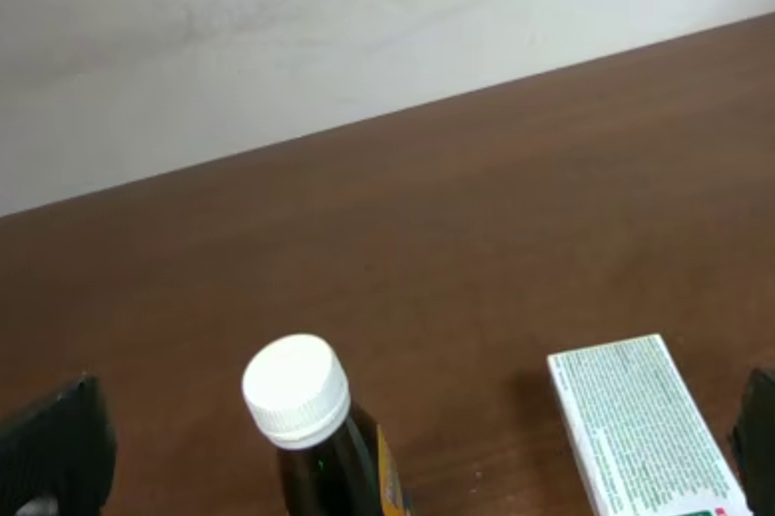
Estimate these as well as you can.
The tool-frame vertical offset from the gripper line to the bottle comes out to 8.9 cm down.
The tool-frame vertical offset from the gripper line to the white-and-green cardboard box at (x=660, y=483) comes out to 12.6 cm down.
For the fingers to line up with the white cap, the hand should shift 3.6 cm left.
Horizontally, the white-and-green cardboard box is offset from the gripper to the right.
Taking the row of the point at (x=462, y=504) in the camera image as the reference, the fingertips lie above it.
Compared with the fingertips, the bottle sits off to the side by 2.5 cm left.
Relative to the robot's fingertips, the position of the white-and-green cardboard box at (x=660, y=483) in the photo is lower.
